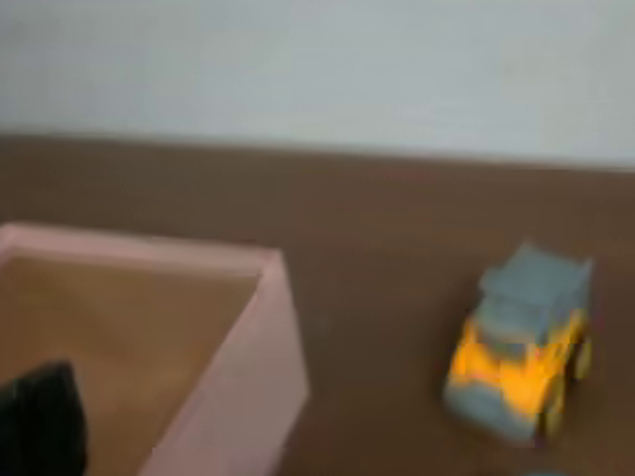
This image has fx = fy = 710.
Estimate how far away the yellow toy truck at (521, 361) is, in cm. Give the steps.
Real size ≈ 10.7 cm
Edge pixels: (497, 430), (559, 257)
Size in the image = √((559 − 497)² + (430 − 257)²) = 184 px
Depth = focal length × real size / size in the image = 710 × 10.7 / 184 = 41.3 cm
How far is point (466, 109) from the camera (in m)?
0.663
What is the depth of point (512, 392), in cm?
37.6
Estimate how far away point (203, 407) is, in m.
0.304
